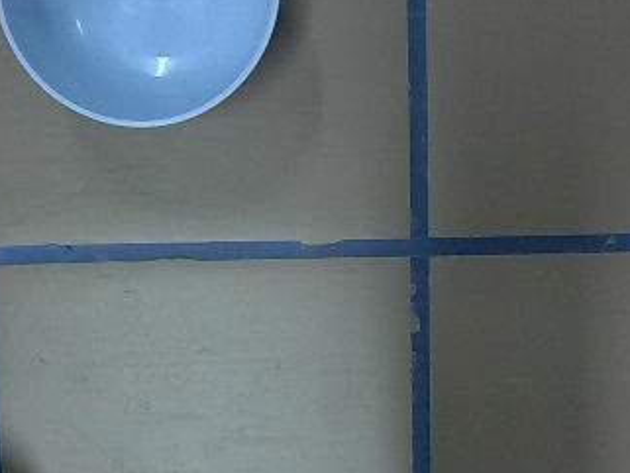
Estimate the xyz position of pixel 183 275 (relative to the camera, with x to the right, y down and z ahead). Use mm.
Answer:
(-72, 22, 499)

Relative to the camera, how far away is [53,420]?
50.6 centimetres

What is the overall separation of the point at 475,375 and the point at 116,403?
0.656 feet

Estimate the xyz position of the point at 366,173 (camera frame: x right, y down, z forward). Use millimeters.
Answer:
(27, -33, 491)

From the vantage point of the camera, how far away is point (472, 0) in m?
0.485

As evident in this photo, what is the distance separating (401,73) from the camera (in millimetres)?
488

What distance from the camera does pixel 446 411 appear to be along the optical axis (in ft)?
1.627

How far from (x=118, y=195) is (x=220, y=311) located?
8.3cm

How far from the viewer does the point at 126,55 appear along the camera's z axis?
1.595 feet

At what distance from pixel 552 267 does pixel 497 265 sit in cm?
3.0

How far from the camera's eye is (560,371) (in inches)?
19.37

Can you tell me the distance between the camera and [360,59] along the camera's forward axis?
1.603ft

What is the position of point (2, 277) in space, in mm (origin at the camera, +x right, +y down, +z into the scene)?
(-171, 23, 503)

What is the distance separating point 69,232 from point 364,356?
0.174 metres

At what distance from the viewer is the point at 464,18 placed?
485 mm

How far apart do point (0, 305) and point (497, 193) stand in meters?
0.278

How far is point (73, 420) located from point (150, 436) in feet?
0.144

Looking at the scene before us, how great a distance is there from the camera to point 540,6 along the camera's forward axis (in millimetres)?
483
